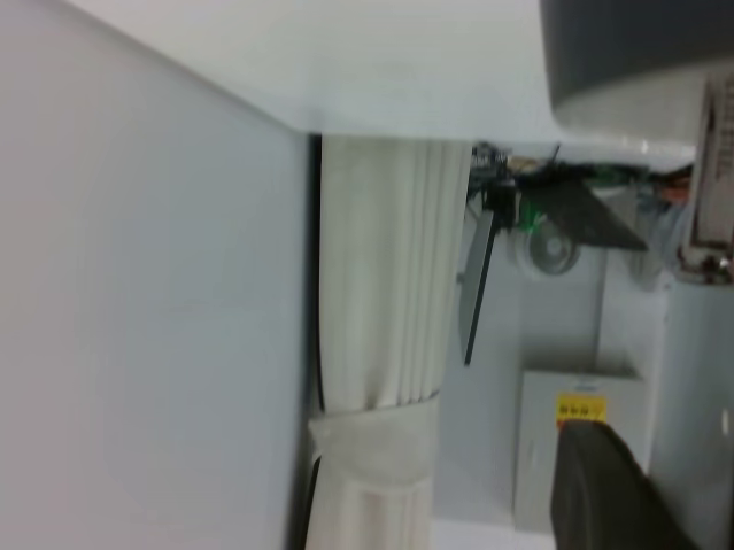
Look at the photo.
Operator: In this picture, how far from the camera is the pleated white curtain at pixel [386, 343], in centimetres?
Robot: 79.6cm
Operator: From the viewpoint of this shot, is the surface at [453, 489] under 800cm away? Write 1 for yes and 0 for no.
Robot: 1
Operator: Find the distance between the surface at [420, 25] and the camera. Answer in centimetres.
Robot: 35.6cm
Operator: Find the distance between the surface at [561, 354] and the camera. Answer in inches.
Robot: 143.3in
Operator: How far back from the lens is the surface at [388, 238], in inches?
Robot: 30.3in
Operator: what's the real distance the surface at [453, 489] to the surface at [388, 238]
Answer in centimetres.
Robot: 329.5cm
